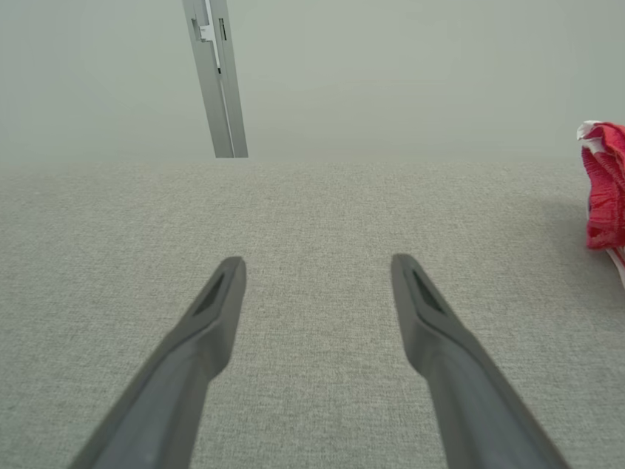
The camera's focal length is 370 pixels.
Operator: Of the point at (x=367, y=143) and the point at (x=525, y=319), which is a longer way from the camera?
Robot: The point at (x=367, y=143)
Operator: Of the point at (x=185, y=169) and the point at (x=262, y=353), which is a longer way from the camera?
Robot: The point at (x=185, y=169)
Operator: Of the point at (x=328, y=436) and the point at (x=242, y=117), which is a longer way from the camera?
Robot: The point at (x=242, y=117)
